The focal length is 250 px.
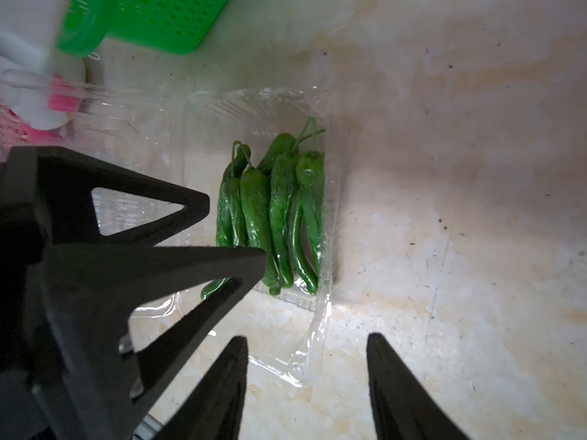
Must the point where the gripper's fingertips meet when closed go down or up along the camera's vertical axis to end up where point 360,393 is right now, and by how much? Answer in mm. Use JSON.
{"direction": "down", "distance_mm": 80}

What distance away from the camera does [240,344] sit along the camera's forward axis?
9.0 cm

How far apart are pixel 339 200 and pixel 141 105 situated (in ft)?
0.920

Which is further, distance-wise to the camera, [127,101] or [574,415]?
[127,101]

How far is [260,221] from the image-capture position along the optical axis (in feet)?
0.595

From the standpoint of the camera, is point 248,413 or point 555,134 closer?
point 555,134

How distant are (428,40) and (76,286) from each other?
209 millimetres

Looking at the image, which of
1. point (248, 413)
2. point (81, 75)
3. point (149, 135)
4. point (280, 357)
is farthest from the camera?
point (81, 75)

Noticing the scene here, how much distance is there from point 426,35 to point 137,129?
329 mm

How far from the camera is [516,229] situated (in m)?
0.141

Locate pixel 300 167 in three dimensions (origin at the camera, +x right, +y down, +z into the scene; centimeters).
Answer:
(0.5, -3.2, 15.9)

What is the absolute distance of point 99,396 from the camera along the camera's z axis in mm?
79

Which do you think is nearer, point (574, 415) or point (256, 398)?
point (574, 415)

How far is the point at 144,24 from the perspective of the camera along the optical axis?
7.62 inches

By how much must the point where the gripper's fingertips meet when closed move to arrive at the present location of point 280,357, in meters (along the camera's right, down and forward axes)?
(-0.016, 0.071, 0.139)

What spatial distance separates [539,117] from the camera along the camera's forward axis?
0.132m

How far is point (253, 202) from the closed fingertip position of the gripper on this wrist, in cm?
10.9

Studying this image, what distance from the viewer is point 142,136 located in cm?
31.6

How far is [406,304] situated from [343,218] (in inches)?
2.90

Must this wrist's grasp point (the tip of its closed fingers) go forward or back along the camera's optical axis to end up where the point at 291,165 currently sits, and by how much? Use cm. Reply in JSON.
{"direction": "forward", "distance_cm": 7.5}

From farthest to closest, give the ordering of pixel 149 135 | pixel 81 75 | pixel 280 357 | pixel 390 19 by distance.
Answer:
pixel 81 75 → pixel 149 135 → pixel 280 357 → pixel 390 19

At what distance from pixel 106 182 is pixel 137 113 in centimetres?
23.0

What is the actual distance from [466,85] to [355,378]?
0.692 feet

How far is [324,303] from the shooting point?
8.09 inches

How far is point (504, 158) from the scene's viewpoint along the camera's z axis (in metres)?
0.141

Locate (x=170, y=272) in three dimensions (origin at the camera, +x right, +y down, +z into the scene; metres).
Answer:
(-0.041, 0.017, 0.086)

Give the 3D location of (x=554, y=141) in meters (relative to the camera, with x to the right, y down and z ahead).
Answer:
(0.144, -0.040, 0.130)
